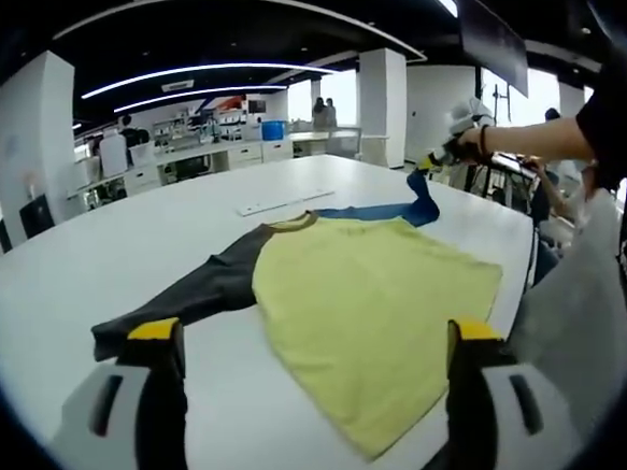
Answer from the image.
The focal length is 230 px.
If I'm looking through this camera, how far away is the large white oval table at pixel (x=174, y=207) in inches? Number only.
25
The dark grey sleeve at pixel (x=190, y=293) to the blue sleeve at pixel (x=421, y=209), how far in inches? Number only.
22
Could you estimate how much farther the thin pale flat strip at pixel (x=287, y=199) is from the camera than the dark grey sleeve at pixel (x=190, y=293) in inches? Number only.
14
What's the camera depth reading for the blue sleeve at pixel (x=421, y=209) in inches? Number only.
22
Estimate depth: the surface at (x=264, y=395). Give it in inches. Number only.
7
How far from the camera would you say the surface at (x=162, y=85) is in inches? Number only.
162
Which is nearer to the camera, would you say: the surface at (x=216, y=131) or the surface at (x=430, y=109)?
surface at (x=430, y=109)
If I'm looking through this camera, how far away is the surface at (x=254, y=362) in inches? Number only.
8
